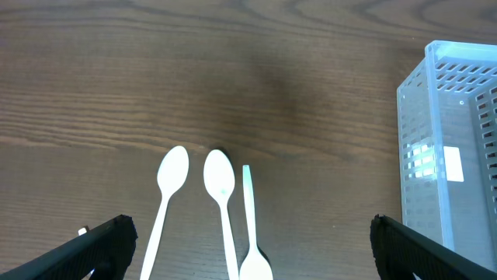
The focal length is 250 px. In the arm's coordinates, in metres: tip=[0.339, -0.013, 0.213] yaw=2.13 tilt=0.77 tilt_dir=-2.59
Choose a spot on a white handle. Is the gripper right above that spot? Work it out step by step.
White handle: at (231, 264)
Going straight down, the gripper lands at: (247, 225)
Error right in the picture ≈ -0.018 m
Error up in the picture ≈ -0.043 m
Picture right, in the arm's axes = (cos(yaw), sin(yaw)) = (cos(2.13), sin(2.13)) = (-0.531, 0.848)
Picture up, in the arm's axes = (-sin(yaw), cos(yaw)) = (-0.848, -0.531)
Move = error right × picture right + error up × picture up = -0.018 × (-0.531, 0.848) + (-0.043) × (-0.848, -0.531) = (0.046, 0.008) m
Goal = tip + move = (0.339, -0.013) + (0.046, 0.008) = (0.385, -0.005) m
Distance to move = √(0.046² + 0.008²) = 0.047 m
Lined up (within 0.02 m)? 0.047 ≥ 0.02, so no
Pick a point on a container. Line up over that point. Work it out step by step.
Container: at (447, 90)
Going straight down, the gripper lands at: (247, 225)
Error right in the picture ≈ 0.272 m
Error up in the picture ≈ 0.177 m
Picture right, in the arm's axes = (cos(yaw), sin(yaw)) = (cos(2.13), sin(2.13)) = (-0.531, 0.848)
Picture up, in the arm's axes = (-sin(yaw), cos(yaw)) = (-0.848, -0.531)
Move = error right × picture right + error up × picture up = 0.272 × (-0.531, 0.848) + 0.177 × (-0.848, -0.531) = (-0.295, 0.137) m
Goal = tip + move = (0.339, -0.013) + (-0.295, 0.137) = (0.044, 0.124) m
Distance to move = √((-0.295)² + 0.137²) = 0.325 m
Lined up before the move (within 0.02 m)? 0.325 ≥ 0.02, so no
